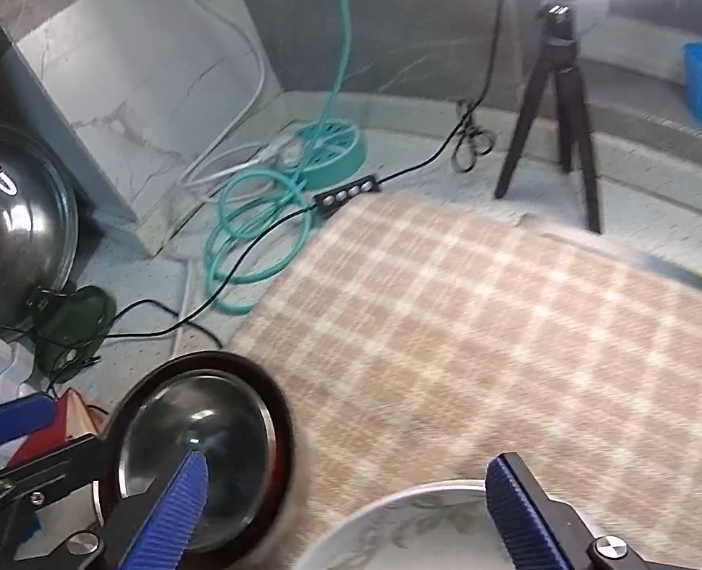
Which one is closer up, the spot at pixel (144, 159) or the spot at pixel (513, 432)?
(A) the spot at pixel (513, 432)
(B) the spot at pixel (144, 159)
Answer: A
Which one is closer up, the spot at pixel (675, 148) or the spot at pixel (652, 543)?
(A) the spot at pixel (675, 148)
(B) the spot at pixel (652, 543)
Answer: B
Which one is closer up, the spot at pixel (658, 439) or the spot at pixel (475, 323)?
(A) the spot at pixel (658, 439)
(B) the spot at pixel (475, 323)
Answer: A
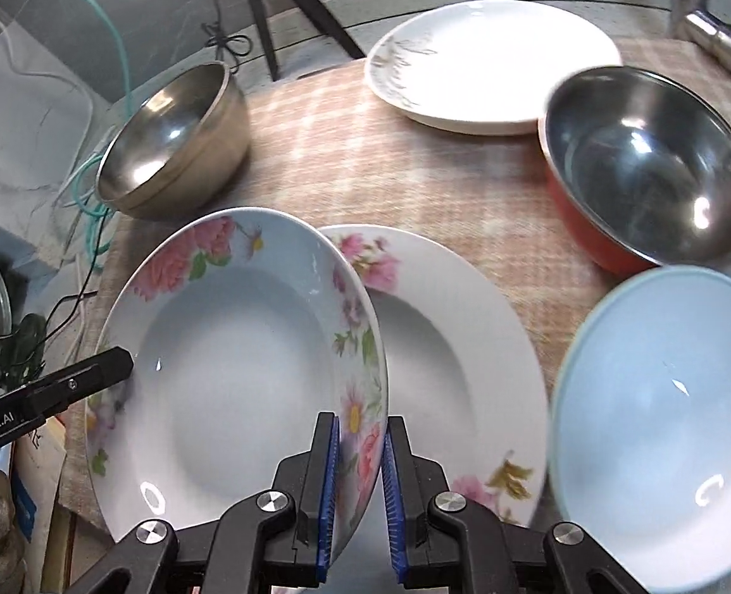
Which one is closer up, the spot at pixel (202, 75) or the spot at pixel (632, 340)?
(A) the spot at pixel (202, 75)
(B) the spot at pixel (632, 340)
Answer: B
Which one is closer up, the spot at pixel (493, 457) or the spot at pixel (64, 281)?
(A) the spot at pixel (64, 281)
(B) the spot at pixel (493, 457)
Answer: B
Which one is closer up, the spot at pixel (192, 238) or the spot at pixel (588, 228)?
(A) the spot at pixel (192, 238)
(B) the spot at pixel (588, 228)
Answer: B
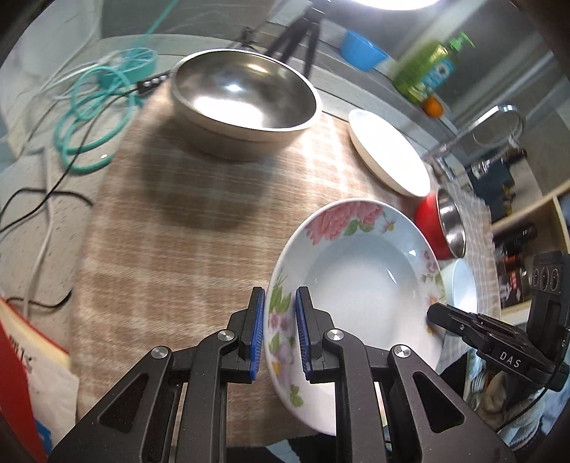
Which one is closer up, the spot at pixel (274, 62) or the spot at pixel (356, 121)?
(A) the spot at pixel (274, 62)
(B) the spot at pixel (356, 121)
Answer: A
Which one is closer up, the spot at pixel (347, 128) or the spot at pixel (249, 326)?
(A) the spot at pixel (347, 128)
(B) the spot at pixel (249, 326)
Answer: B
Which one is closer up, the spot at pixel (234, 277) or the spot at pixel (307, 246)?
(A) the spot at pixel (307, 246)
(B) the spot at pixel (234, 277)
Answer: A
